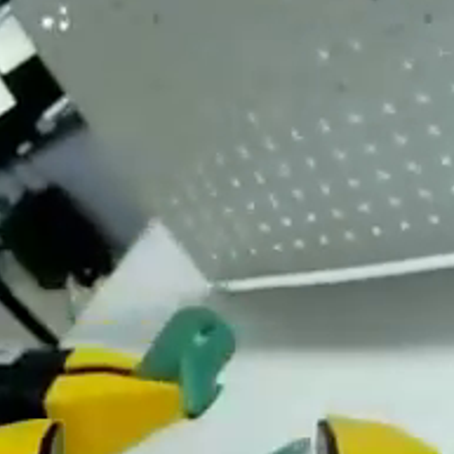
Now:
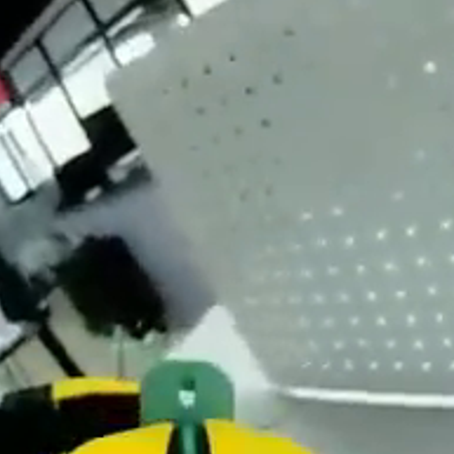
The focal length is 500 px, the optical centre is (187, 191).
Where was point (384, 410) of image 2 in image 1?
[320, 291]
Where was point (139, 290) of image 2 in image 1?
[82, 236]
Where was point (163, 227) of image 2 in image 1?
[97, 168]
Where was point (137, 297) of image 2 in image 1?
[81, 244]
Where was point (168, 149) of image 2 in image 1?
[76, 62]
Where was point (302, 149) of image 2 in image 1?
[198, 38]
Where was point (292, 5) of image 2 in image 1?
out of view
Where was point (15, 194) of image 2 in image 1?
out of view
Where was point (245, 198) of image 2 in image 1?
[153, 96]
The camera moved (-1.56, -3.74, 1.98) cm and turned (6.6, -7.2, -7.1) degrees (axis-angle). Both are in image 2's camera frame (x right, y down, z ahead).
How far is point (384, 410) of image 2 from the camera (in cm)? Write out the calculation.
In image 1: (320, 291)
Lens distortion: too large to triangulate
Depth: about 40.2 cm
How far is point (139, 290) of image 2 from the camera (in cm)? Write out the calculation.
In image 1: (82, 236)
Lens distortion: small
Without the rotation = (82, 236) rotated by (-6.6, 7.2, 7.1) degrees = (137, 284)
Parallax in y = 284 - 290 = -6 px, too small to triangulate
Depth: about 281.7 cm
